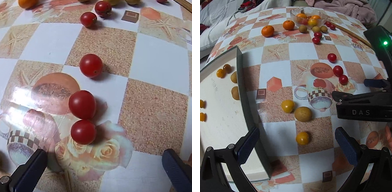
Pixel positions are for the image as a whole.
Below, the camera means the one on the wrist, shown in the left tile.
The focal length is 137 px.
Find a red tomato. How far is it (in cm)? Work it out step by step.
Location: (83, 132)
Edges: (70, 131), (96, 133)
Span in pixels = sqrt((96 - 70)**2 + (133 - 131)**2) = 26 px
Actual span ~ 2.0 cm
Depth = focal length * actual span / span in pixels = 137 * 2.0 / 26 = 10.5 cm
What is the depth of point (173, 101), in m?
0.121
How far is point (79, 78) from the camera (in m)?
0.128
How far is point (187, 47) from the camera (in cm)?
13.5
